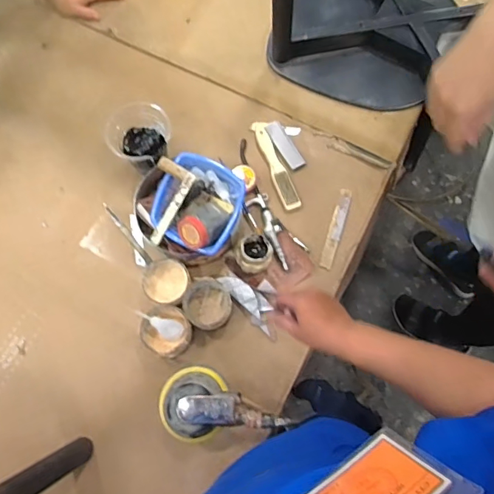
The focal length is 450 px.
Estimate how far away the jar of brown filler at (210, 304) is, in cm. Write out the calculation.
Edges: (207, 277), (207, 332)
Physical span parallel to the image plane ≈ 9.8 cm
Span in the image = 332 − 277 = 55 px
Distance = focal length × physical span ÷ span in the image = 450 × 9.8 ÷ 55 = 80.2 cm
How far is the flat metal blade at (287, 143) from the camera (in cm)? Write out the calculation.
Edges: (270, 122), (299, 169)
Physical span parallel to the image plane ≈ 11.3 cm
Span in the image = √((299 − 270)² + (169 − 122)²) = 55 px
Distance = focal length × physical span ÷ span in the image = 450 × 11.3 ÷ 55 = 92.5 cm
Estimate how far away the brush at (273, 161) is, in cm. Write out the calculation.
Edges: (256, 121), (294, 211)
Physical span parallel to the image plane ≈ 19.6 cm
Span in the image = √((294 − 256)² + (211 − 121)²) = 98 px
Distance = focal length × physical span ÷ span in the image = 450 × 19.6 ÷ 98 = 90.0 cm
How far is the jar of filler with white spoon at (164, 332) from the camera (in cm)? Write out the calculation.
Edges: (139, 332), (192, 332)
Physical span parallel to the image plane ≈ 9.3 cm
Span in the image = 192 − 139 = 53 px
Distance = focal length × physical span ÷ span in the image = 450 × 9.3 ÷ 53 = 79.0 cm
